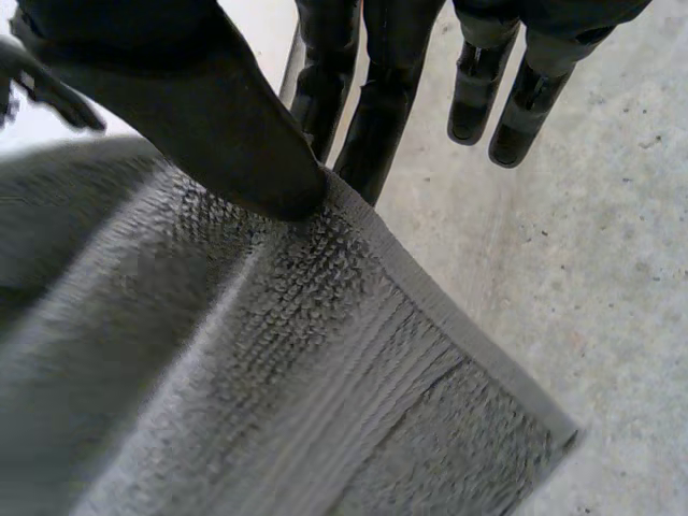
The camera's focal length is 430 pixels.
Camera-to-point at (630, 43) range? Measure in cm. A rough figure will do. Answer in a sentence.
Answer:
It's 59 cm away.
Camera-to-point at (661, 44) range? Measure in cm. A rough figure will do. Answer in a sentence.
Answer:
It's 57 cm away.
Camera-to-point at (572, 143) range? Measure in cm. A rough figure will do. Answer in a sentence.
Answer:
It's 62 cm away.
